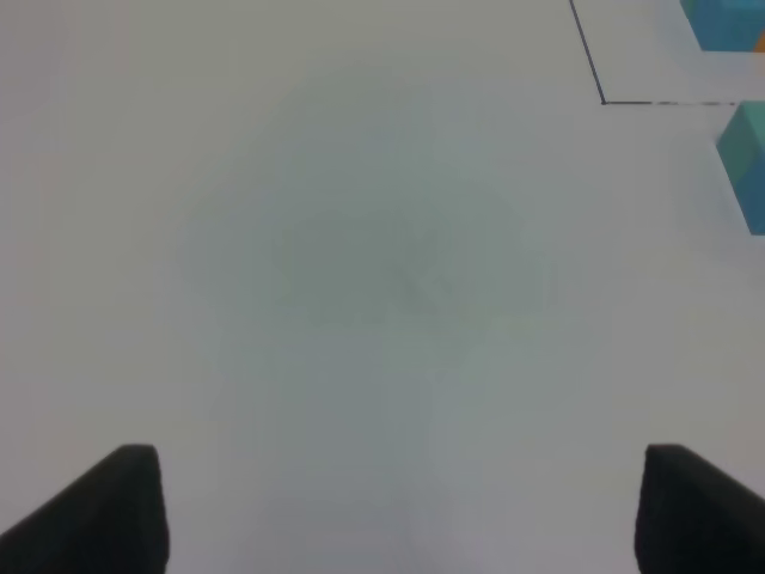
the cubes left-right offset from the jaws: Right 9.1 inches
fingertip advance needed to reach the cubes: 14.5 inches
